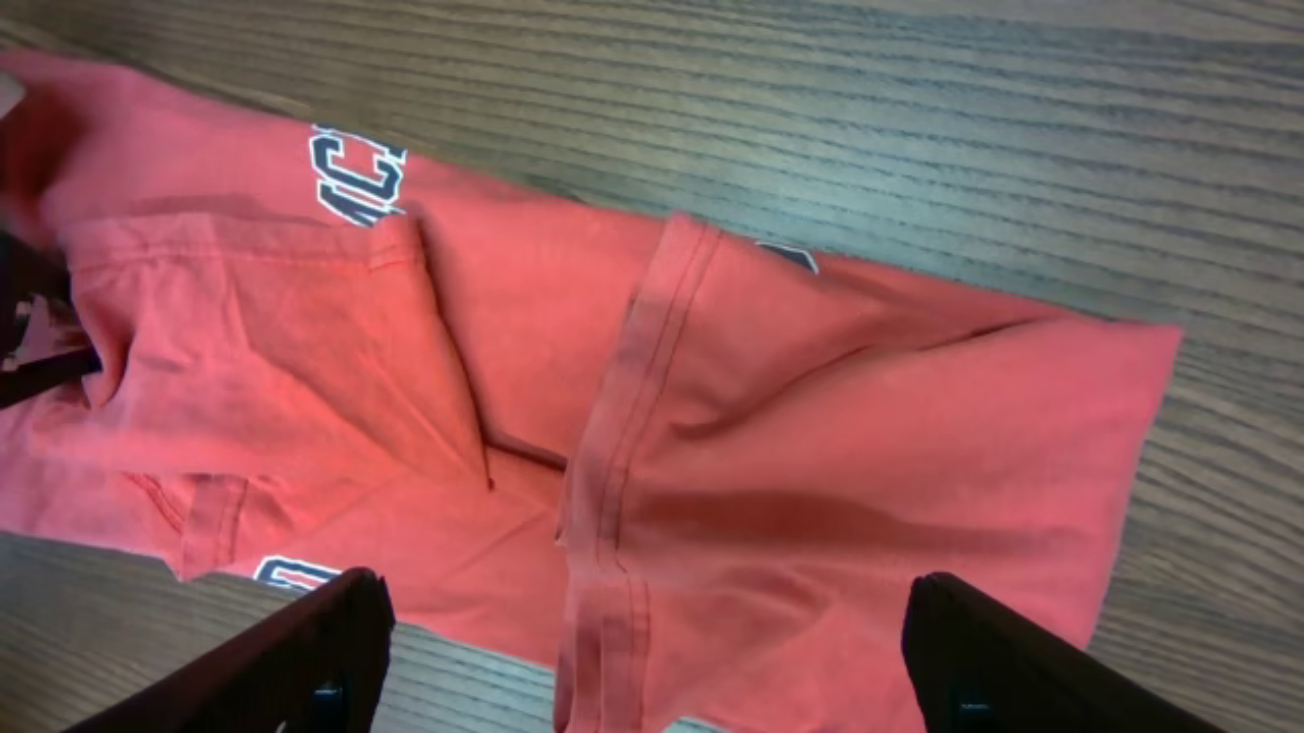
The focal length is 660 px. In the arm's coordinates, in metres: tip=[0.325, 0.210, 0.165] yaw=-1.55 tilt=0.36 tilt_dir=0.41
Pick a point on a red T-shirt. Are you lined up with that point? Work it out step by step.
Red T-shirt: pixel (648, 430)
Spot straight below the gripper: (707, 417)
Gap right in the image ≈ -0.022 m
Gap up in the image ≈ -0.006 m
Image right, in the arm's axes = (cos(yaw), sin(yaw)) = (cos(-1.55), sin(-1.55)) = (0.021, -1.000)
Image up, in the arm's axes = (-sin(yaw), cos(yaw)) = (1.000, 0.021)
Move = gap right · image right + gap up · image up = -0.022 · (0.021, -1.000) + (-0.006) · (1.000, 0.021) = (-0.006, 0.022) m
New position = tip + move = (0.325, 0.210) + (-0.006, 0.022) = (0.319, 0.232) m
Distance to move = √((-0.006)² + 0.022²) = 0.023 m
Lined up (within 0.02 m)? 0.023 ≥ 0.02, so no
